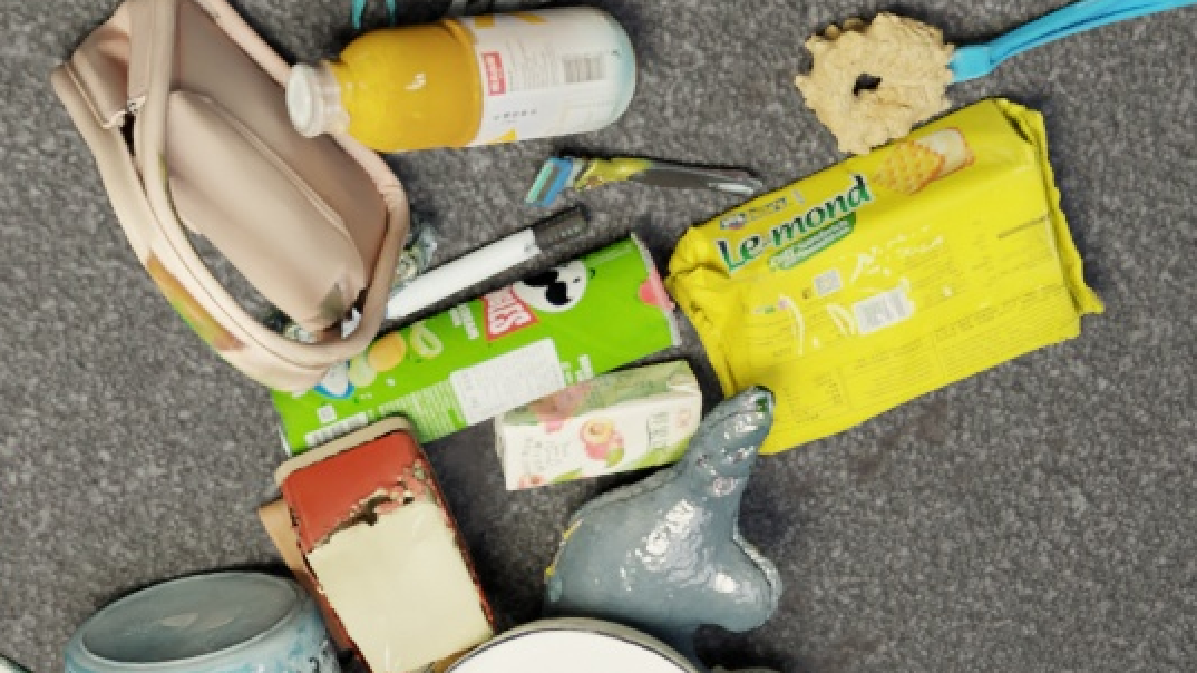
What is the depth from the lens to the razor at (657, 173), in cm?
117.6
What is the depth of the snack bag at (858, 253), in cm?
121.9
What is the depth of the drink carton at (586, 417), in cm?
123.8
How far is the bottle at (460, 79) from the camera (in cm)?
107.5
